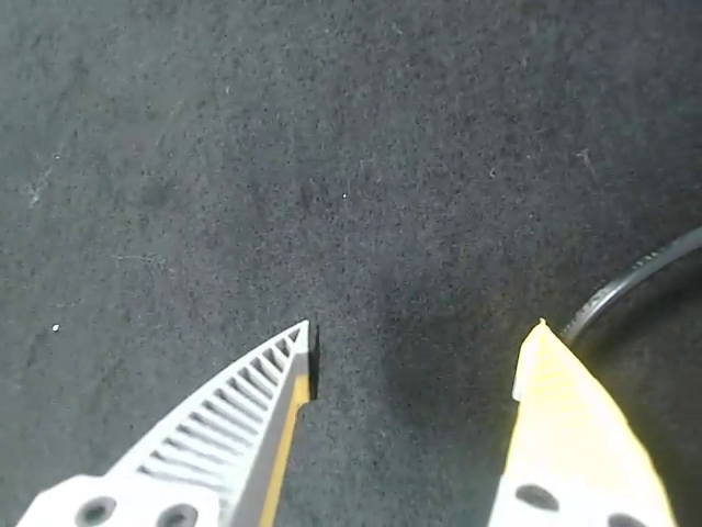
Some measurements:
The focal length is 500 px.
(1) Taking 8.1 centimeters as the threshold, is the spot at pixel (541, 71) beyond it from the camera? Reply YES or NO.
Solution: YES
(2) Need the camera-distance difference: the spot at pixel (229, 212) minus the spot at pixel (538, 105). In cm, please. Reply in plain English.
Solution: The depth of the spot at pixel (229, 212) minus the depth of the spot at pixel (538, 105) comes out to 2.4 centimeters.
(3) What's the distance to the spot at pixel (298, 146) from the camera position? In cm, please. Reply in plain English.
Solution: The spot at pixel (298, 146) sits 15.8 centimeters from the camera.
(4) Pick the farther one: the spot at pixel (286, 397) or the spot at pixel (565, 248). Reply in plain English.
Solution: Ranking the spot at pixel (286, 397) and the spot at pixel (565, 248) by depth, the farther comes out as the spot at pixel (565, 248).
(5) How far from the camera would you say the spot at pixel (514, 346) is? In cm, please. Reply in plain English.
Solution: In camera coordinates, the spot at pixel (514, 346) has a depth of 13.2 centimeters.
(6) How far is the spot at pixel (538, 105) to the spot at pixel (541, 71)? In cm, please. Reply in plain English.
Solution: The real-world distance between the spot at pixel (538, 105) and the spot at pixel (541, 71) is approximately 1.0 centimeters.
